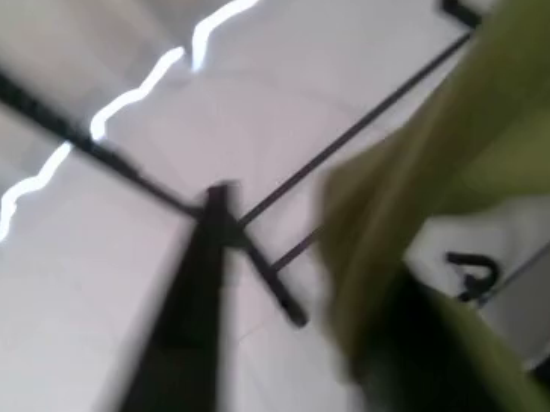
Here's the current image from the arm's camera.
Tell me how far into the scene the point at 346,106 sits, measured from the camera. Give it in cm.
Close to 119.8 centimetres.

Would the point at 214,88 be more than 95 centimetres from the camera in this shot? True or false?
true

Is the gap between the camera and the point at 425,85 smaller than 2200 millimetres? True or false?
true

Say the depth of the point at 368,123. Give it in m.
About 1.161 metres.

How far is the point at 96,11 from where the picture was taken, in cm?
Somewhere near 120.2 centimetres.

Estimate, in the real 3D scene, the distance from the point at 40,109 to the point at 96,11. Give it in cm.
That's roughly 75.7 centimetres.

